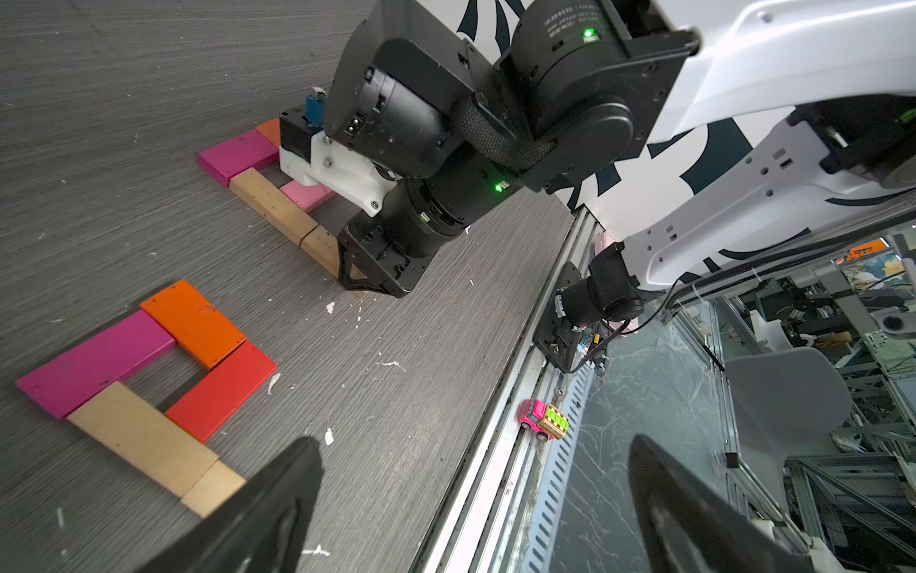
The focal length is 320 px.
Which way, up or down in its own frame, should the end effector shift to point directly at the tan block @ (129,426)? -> down
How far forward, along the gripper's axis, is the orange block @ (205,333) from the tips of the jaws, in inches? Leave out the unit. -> 4.9
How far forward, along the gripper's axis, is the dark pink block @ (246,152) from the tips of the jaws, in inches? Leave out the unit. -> 10.1
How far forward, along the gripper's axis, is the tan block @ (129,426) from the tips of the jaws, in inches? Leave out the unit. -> 2.7
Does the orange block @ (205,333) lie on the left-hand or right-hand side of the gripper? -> left
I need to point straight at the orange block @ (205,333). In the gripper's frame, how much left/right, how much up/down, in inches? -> left: 7.4; down: 2.0
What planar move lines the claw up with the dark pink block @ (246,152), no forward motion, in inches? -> left: 8.2; up: 1.9
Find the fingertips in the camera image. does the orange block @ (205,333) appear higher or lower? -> higher
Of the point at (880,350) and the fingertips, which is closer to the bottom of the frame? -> the fingertips
